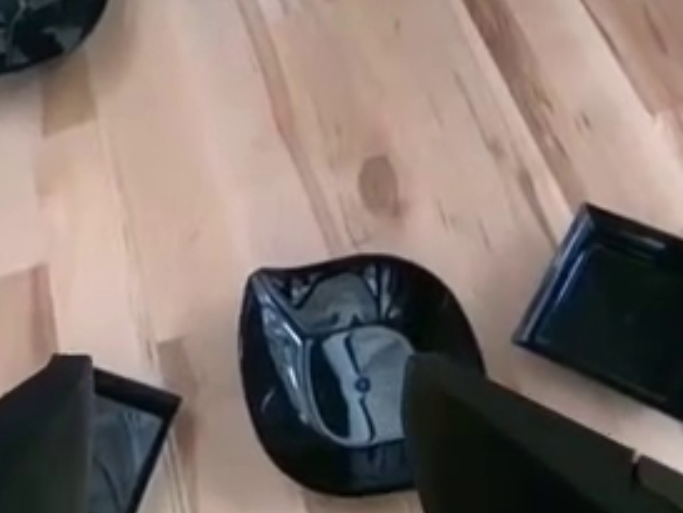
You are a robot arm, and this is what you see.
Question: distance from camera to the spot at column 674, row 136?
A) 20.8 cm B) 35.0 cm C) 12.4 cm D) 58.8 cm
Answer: B)

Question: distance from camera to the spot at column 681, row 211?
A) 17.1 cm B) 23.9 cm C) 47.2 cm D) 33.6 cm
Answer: D)

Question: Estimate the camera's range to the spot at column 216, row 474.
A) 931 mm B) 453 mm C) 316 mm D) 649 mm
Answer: C)

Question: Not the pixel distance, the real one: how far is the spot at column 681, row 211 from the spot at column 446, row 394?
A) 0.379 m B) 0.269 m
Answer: B)

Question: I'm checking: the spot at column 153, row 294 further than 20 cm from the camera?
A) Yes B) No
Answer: A)

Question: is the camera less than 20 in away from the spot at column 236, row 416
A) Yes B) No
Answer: A)

